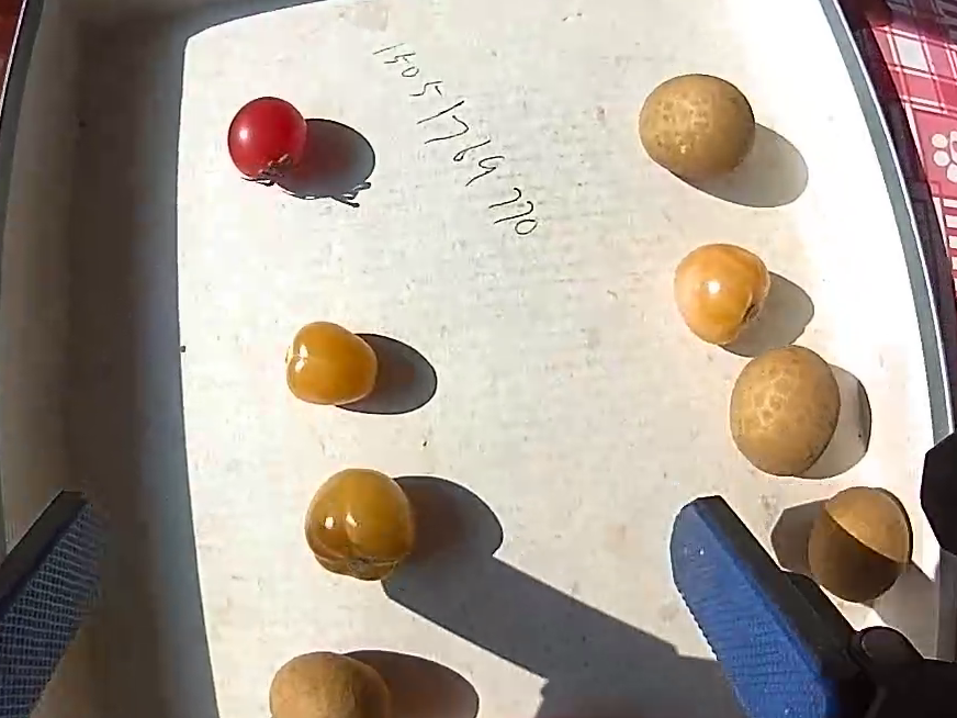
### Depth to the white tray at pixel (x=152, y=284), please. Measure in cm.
16.5 cm

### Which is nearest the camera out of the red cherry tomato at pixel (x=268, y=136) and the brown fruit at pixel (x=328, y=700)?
the brown fruit

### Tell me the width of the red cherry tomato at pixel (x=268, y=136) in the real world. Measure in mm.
19 mm

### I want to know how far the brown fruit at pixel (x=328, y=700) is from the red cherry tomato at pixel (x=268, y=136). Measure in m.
0.125 m

